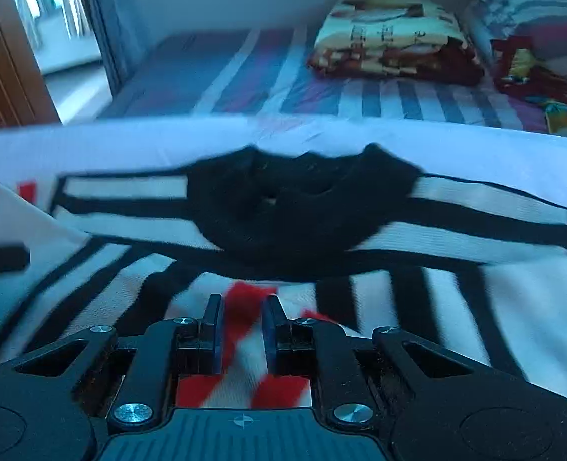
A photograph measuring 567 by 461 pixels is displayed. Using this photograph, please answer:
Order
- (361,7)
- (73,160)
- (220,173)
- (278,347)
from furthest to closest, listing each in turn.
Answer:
(361,7) → (73,160) → (220,173) → (278,347)

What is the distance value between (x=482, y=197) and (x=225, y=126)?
0.724 ft

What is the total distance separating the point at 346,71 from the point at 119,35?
3.705 ft

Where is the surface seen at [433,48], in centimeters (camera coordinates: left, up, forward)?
(-42.0, 48.2, 87.2)

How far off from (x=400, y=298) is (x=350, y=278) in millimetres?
27

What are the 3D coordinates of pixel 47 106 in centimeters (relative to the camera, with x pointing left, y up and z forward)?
(155.4, 82.3, 203.3)

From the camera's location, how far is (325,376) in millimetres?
71

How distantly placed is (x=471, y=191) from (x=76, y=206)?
0.286m

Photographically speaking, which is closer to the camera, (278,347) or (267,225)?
(278,347)

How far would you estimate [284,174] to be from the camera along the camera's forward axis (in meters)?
0.255

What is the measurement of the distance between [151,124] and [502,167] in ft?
1.032

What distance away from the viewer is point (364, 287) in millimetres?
180

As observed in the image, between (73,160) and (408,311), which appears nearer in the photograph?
(408,311)

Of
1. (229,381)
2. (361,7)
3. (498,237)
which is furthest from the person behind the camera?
(361,7)

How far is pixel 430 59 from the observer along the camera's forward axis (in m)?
0.892

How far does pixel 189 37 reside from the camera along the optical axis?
150.7 centimetres

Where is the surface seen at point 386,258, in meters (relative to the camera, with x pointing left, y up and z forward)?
(-0.057, -0.015, 0.200)

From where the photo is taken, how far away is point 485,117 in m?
0.794

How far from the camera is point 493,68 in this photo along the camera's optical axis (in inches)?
36.22

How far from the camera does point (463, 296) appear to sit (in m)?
0.170

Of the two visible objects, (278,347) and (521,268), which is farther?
(521,268)

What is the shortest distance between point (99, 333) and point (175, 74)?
1304mm

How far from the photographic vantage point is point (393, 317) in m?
0.169
